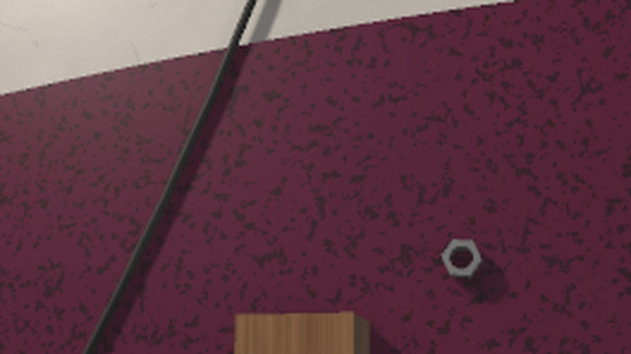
The distance between the camera and the nut seen at <462, 271> comes out to 0.211 meters.
The spot at pixel <381, 75> and the spot at pixel <515, 68> are 0.041 meters apart.
The distance from the spot at pixel <364, 101> to the spot at pixel <82, 266> is 0.103 meters.
The spot at pixel <515, 68> sits 0.229 meters from the camera.
